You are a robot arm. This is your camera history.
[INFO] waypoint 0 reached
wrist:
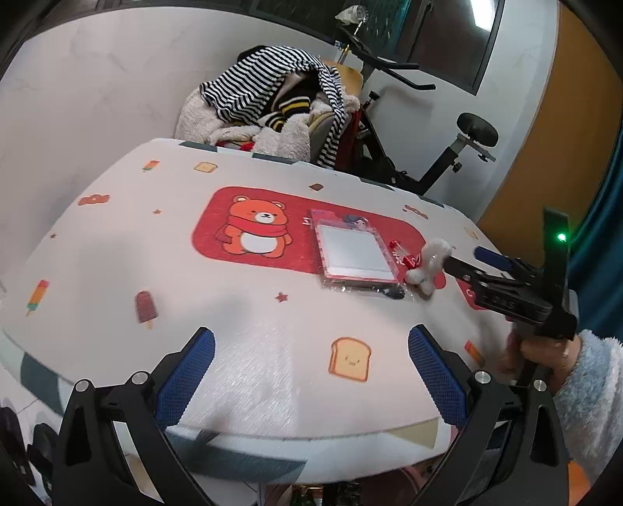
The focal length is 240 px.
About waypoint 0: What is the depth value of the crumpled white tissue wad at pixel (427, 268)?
Depth: 11.2 inches.
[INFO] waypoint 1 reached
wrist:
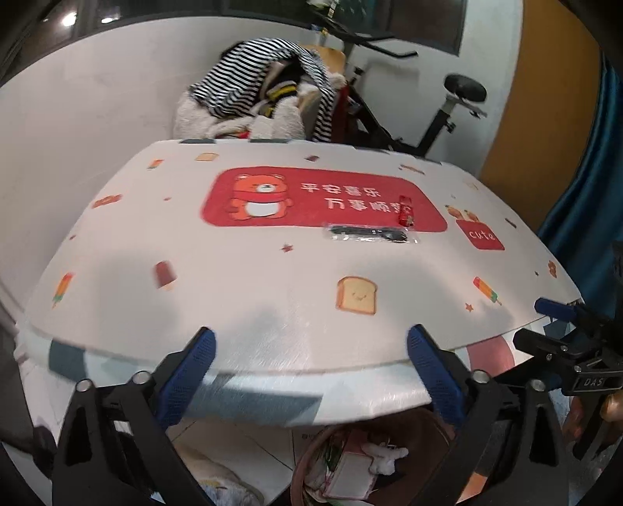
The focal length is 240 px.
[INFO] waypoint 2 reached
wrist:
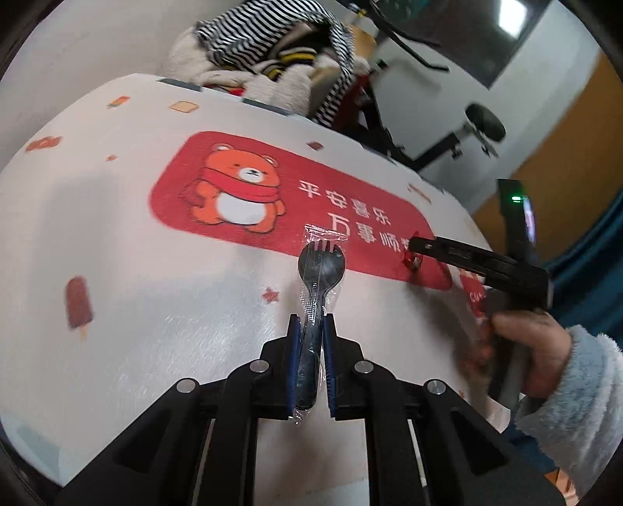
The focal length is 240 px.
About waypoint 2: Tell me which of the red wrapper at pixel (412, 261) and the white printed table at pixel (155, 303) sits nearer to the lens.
The white printed table, it seems.
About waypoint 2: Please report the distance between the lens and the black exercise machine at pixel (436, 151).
It's 33.1 inches away.
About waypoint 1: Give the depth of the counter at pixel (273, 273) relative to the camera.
It's 9.4 inches away.
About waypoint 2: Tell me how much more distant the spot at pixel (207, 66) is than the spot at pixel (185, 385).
Around 17.3 inches, I think.
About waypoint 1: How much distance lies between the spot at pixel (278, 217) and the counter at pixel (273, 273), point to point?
Around 3.7 inches.
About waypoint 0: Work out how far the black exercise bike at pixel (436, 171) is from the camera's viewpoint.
The depth is 36.2 inches.
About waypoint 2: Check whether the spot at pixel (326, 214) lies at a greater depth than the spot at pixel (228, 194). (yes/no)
Yes
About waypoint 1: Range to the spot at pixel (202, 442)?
17.5 inches or so.
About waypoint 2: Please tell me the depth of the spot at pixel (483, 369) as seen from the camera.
Estimated at 8.8 inches.
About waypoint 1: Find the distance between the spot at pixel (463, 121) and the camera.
Around 35.9 inches.
